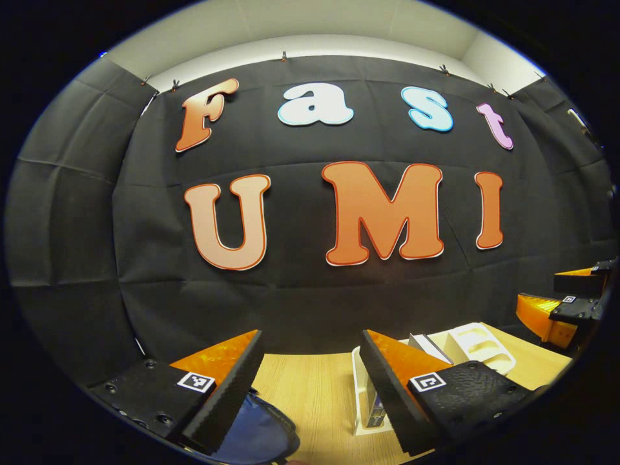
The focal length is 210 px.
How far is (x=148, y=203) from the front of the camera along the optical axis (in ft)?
1.551

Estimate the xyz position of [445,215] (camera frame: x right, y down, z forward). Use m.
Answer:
(0.366, -0.054, 0.469)

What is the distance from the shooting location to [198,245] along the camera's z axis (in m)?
0.537

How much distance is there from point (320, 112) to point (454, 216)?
1.556 feet

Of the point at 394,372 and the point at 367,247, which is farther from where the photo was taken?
the point at 367,247

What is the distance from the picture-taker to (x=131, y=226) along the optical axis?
1.456 feet

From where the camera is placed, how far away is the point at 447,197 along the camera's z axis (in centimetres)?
45.9

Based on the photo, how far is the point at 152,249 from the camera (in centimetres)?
49.4

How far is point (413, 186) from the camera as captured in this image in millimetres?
454

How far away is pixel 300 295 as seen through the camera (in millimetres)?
549

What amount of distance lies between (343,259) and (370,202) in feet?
0.568

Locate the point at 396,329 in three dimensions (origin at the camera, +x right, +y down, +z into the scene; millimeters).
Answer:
(271, 342, 536)

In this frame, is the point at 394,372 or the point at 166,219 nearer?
the point at 394,372

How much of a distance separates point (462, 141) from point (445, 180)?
0.547 ft

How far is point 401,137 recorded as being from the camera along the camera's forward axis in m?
0.450

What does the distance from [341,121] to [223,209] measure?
41.0 centimetres

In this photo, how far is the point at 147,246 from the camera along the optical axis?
48.5 cm

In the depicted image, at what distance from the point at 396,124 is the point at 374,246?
375mm

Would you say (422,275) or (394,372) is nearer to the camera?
(394,372)

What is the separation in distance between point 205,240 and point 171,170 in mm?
283

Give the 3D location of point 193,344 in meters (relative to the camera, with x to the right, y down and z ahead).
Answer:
(-0.425, 0.462, 0.560)
